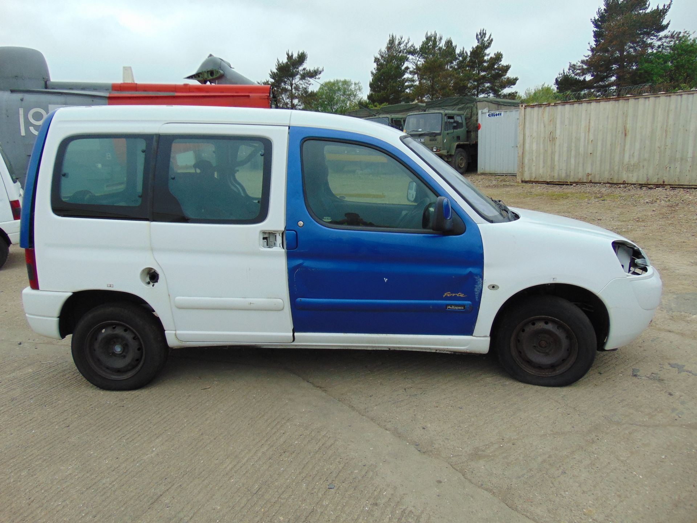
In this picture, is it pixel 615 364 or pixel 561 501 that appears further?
pixel 615 364

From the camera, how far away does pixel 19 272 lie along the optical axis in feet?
25.1

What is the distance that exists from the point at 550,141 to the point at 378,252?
1387 cm

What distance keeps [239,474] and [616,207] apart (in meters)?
11.1

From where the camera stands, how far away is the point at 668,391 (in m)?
3.69

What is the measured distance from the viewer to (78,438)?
3.26 m

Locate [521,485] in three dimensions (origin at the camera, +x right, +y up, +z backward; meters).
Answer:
(0.90, -1.17, -2.74)

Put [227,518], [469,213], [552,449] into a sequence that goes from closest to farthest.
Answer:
[227,518], [552,449], [469,213]

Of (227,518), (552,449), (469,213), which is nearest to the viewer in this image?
(227,518)

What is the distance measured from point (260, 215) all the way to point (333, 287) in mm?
695

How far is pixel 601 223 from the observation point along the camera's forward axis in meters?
9.84

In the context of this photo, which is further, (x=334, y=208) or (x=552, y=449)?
(x=334, y=208)

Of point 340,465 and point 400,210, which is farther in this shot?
point 400,210

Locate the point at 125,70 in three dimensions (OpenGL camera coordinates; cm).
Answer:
(-481, 411, -1133)

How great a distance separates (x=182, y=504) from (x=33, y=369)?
2.43m

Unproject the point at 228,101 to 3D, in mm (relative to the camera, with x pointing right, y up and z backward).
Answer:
(-2264, 3034, -9961)

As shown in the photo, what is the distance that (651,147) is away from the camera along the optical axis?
13.5 m

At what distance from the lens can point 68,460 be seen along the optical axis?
3.03 m

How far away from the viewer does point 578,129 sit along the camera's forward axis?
587 inches

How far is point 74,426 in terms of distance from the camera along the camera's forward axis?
3.40 m

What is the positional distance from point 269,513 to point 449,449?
1.10 meters

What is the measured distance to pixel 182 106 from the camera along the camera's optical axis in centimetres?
377

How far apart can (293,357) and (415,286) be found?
4.56 feet
